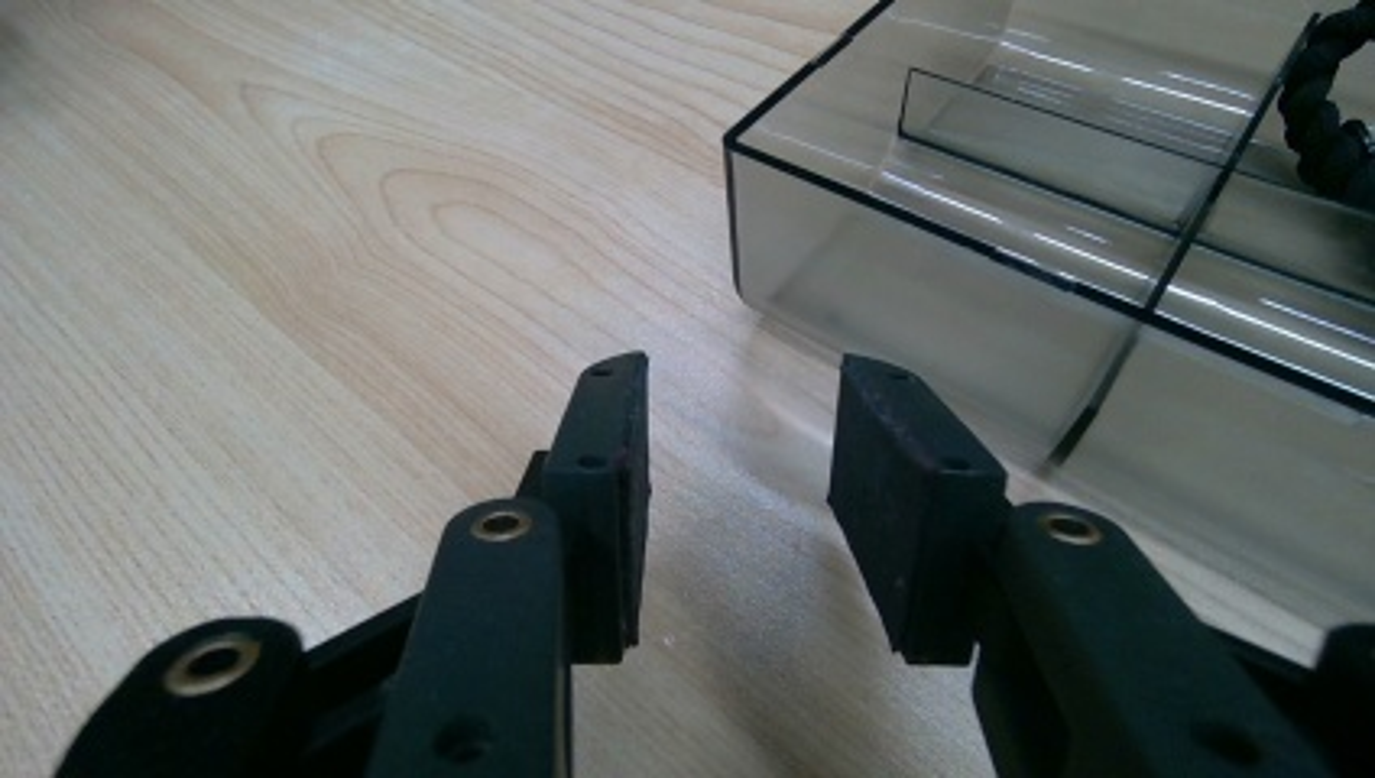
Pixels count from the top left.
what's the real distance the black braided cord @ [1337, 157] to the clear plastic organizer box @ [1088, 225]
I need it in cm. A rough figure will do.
approximately 4 cm

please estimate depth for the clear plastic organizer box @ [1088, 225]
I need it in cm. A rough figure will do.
approximately 15 cm

